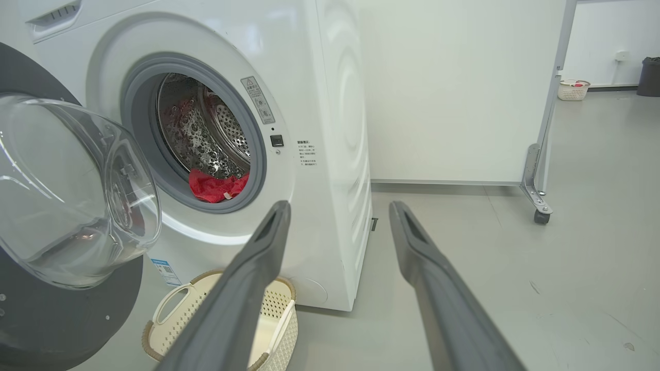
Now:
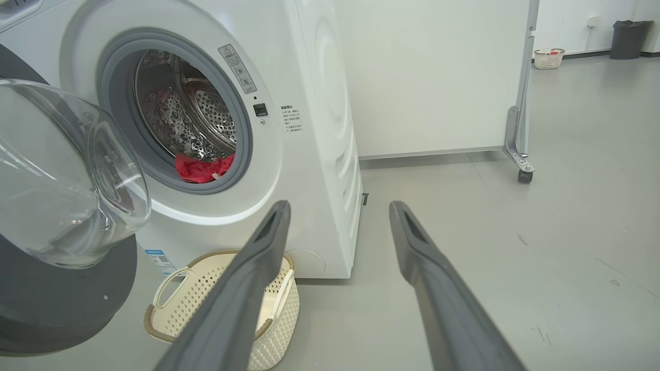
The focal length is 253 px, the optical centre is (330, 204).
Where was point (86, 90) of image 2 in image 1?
[110, 105]
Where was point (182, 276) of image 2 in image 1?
[185, 291]
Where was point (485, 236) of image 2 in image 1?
[496, 279]
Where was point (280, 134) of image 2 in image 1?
[294, 166]
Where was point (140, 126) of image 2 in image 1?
[159, 141]
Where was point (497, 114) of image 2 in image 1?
[517, 150]
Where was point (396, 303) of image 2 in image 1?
[398, 342]
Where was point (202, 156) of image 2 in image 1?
[216, 169]
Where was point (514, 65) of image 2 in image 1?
[538, 103]
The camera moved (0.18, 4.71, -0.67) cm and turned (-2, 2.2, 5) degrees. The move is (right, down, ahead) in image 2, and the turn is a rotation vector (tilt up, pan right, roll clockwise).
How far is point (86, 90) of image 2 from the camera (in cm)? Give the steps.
Match in image 1: (110, 105)
Lens distortion: too large to triangulate
Estimated depth ≈ 47.9 cm
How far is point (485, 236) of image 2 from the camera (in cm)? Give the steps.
Match in image 1: (496, 279)
Lens distortion: small
Corrected for the turn = (496, 279) rotated by (2, -2.2, -5) degrees = (486, 254)
Disparity in y = 254 - 236 = 18 px
Pixels from centre = 254 - 204 = 50 px
Depth = (focal length × move down - pixels from centre × move ahead) / disparity = (253 × 4.71 - 50 × (-0.67)) / 18 = (1191.63 - (-33.5)) / 18 = 1225.13 / 18 = 68.1 cm
